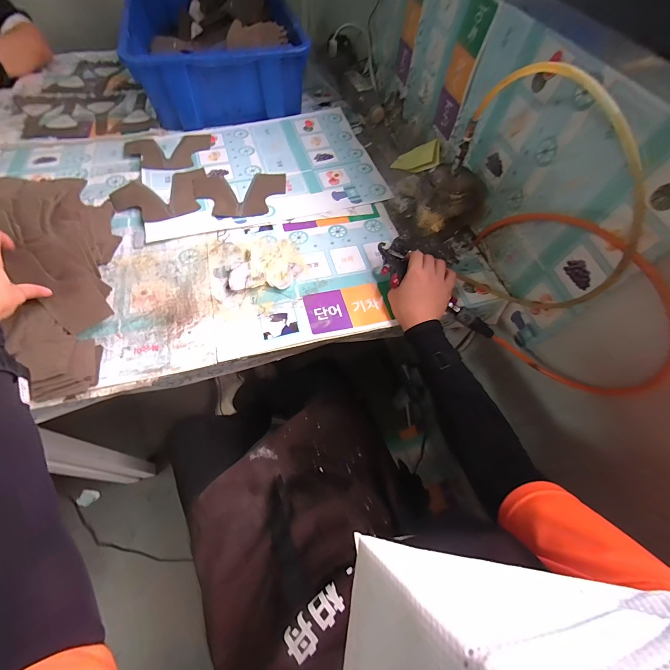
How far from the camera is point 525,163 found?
1.617 ft

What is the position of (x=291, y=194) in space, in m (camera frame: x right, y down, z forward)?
(-0.096, -0.312, 0.690)

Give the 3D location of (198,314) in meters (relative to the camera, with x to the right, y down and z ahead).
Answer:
(-0.233, -0.036, 0.528)

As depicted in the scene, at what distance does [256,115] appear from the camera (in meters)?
0.82

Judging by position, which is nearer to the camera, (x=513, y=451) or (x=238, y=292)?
(x=513, y=451)

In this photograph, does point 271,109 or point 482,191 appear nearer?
point 482,191

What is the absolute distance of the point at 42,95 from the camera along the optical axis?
2.796 feet

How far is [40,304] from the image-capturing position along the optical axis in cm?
48.6

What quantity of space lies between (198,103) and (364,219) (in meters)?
0.53

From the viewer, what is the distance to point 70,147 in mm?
758

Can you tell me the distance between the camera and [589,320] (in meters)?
0.43

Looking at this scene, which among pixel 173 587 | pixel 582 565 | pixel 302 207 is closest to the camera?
pixel 582 565

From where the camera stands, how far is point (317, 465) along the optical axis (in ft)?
2.06

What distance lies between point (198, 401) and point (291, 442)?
0.58m

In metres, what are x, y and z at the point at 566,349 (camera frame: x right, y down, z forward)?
(0.362, 0.023, 0.487)

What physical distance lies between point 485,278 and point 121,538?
1229mm

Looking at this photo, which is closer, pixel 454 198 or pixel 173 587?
pixel 454 198

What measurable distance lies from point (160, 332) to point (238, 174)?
42.2 cm

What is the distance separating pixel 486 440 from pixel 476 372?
0.29 meters

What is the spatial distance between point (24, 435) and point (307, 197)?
60.7 centimetres

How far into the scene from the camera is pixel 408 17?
0.73 m

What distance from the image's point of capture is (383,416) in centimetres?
108.5

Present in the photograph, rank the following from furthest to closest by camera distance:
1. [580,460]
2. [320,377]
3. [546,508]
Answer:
[320,377], [580,460], [546,508]
